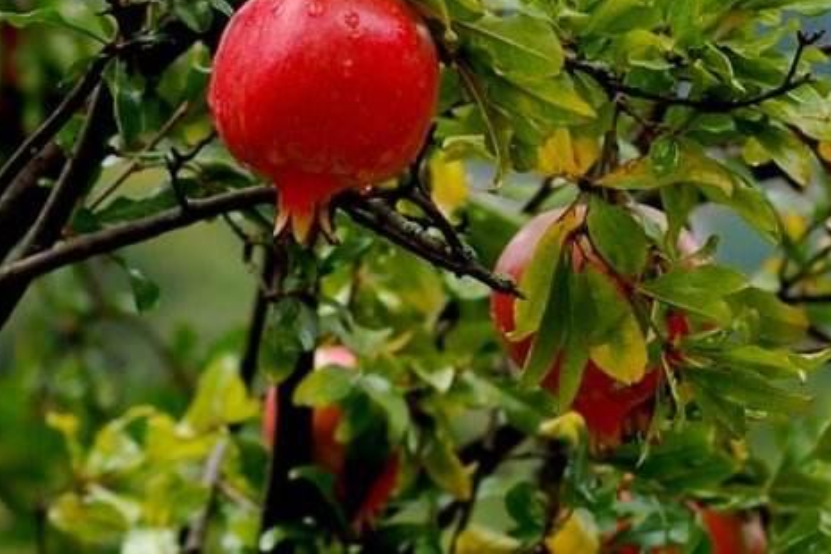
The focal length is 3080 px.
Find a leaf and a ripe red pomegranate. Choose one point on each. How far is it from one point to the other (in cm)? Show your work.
Leaf: pixel (542, 276), depth ≈ 124.0 cm
Ripe red pomegranate: pixel (326, 88), depth ≈ 111.8 cm
Gap across the image ≈ 10.7 cm
Depth gap = 124.0 - 111.8 = 12.2 cm
Distance = √(gap across the image² + depth gap²) = √(10.7² + 12.2²) = 16.2 cm
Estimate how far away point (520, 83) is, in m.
1.177
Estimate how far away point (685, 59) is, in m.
1.208
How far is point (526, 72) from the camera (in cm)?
116.3
